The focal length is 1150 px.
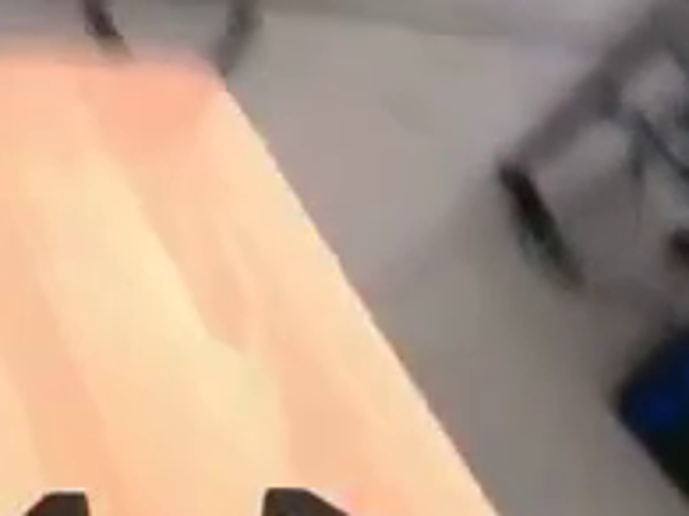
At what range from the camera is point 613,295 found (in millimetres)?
2806

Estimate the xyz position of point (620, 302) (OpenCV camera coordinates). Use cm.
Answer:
(59.1, 10.5, 279.3)

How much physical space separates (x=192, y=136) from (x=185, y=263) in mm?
67

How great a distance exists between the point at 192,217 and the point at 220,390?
7.1 centimetres

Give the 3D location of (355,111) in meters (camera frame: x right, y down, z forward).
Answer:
(0.009, -0.323, 2.659)

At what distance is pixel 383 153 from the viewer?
2.601 m

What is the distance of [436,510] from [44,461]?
13.4 centimetres

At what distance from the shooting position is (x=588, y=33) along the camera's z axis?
12.667 ft

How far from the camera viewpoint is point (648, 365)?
2437 mm

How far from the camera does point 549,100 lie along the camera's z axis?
10.918ft

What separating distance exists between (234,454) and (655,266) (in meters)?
2.794

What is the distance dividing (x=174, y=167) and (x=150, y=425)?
0.379ft

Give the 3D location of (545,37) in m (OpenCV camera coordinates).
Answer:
(0.553, -0.637, 3.633)

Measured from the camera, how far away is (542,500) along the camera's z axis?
6.938 feet

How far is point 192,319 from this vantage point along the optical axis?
0.350m

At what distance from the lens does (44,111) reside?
0.371 m

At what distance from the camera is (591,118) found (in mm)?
2892
